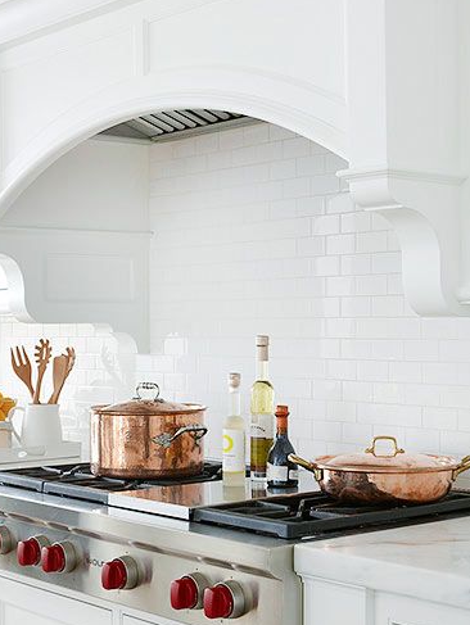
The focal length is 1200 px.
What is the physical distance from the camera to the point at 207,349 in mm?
3613

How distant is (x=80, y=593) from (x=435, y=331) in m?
1.08

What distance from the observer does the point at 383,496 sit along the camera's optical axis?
260 centimetres

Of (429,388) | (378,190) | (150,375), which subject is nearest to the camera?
(378,190)

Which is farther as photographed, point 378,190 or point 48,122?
point 48,122

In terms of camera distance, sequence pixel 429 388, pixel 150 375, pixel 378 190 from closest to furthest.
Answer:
pixel 378 190 < pixel 429 388 < pixel 150 375

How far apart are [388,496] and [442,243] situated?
57cm

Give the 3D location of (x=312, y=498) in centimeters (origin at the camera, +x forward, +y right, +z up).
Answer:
(273, 18, -42)

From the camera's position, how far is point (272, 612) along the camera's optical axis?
2.31 metres

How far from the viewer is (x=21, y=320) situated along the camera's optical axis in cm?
365

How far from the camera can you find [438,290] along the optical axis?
8.00 ft

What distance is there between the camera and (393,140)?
7.75ft

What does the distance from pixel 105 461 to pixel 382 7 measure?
1.39 metres

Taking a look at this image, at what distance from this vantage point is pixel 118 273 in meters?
3.78

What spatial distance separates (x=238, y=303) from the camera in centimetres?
351

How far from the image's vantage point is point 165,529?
2.55 m

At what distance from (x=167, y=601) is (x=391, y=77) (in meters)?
1.19

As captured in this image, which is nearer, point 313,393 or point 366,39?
point 366,39

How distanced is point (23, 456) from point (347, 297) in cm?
122

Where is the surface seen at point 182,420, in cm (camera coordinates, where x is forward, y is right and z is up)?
(311, -14, -28)

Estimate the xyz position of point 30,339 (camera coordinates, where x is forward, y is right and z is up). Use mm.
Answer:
(4352, -748, -98)

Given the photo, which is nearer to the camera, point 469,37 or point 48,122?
point 469,37

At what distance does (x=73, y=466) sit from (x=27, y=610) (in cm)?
44
